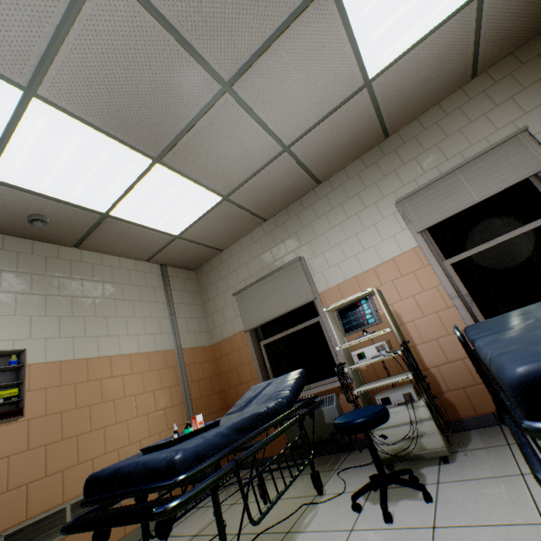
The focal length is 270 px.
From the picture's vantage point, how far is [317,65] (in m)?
2.36

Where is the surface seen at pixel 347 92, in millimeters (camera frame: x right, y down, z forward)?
(762, -1773, 2695)

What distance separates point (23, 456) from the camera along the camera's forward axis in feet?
7.63

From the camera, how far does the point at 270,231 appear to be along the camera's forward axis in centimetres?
430

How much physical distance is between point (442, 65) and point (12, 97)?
3772 mm

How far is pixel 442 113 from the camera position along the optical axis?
10.4ft

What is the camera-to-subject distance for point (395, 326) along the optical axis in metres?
2.68

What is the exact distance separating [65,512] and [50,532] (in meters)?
0.14

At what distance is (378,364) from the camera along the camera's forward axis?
10.3 ft

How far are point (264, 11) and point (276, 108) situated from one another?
0.76 m

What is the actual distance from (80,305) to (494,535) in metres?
3.98

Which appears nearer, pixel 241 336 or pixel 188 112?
pixel 188 112

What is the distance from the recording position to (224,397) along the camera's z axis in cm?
431

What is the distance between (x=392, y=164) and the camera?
341cm

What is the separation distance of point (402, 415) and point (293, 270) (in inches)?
84.7

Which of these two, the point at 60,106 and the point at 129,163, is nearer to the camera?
the point at 60,106

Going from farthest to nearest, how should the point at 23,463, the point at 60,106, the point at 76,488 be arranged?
1. the point at 76,488
2. the point at 23,463
3. the point at 60,106

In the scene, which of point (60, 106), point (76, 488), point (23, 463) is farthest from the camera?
point (76, 488)

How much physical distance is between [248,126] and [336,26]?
1.04 meters

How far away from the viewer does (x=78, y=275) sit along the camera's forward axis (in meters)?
3.39

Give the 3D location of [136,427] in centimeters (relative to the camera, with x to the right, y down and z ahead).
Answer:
(-155, 181, 313)

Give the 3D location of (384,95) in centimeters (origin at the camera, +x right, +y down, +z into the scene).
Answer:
(121, -185, 287)

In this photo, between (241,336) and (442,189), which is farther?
(241,336)
